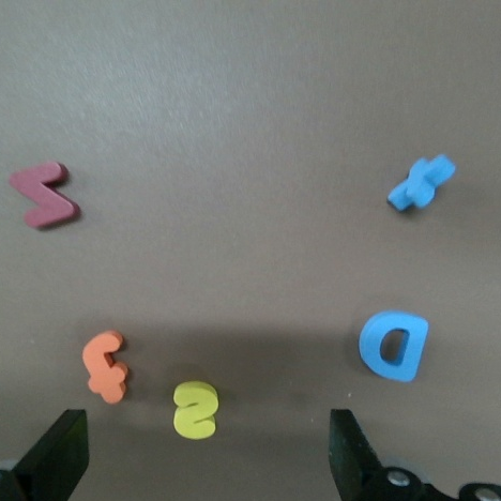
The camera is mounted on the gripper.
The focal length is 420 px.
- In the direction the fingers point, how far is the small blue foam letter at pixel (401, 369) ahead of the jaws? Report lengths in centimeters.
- About 3.0 cm.
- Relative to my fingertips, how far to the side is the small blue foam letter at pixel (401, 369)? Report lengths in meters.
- Maybe 0.088 m to the right.
